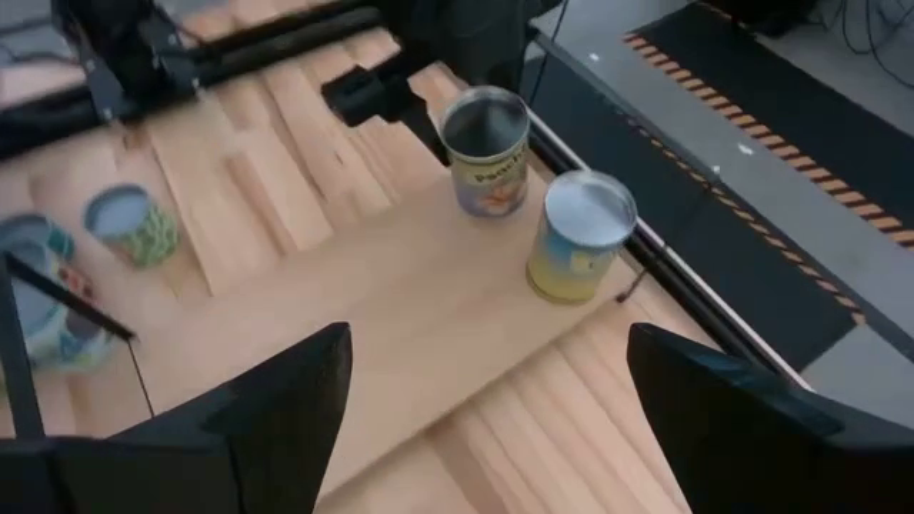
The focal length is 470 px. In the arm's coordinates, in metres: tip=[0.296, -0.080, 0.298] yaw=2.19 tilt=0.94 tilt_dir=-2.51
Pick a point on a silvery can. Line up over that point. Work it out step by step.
Silvery can: pixel (67, 343)
Where the gripper would land: (472, 496)
Gap right in the image ≈ -0.338 m
Gap up in the image ≈ 0.107 m
Image right, in the arm's axes = (cos(yaw), sin(yaw)) = (cos(2.19), sin(2.19)) = (-0.580, 0.814)
Image up, in the arm's axes = (-sin(yaw), cos(yaw)) = (-0.814, -0.580)
Move = gap right × image right + gap up × image up = -0.338 × (-0.580, 0.814) + 0.107 × (-0.814, -0.580) = (0.109, -0.337) m
Target = tip + move = (0.296, -0.080) + (0.109, -0.337) = (0.405, -0.417) m
Length of the move = √(0.109² + (-0.337)²) = 0.354 m
Already lined up (within 0.02 m)? 0.354 ≥ 0.02, so no
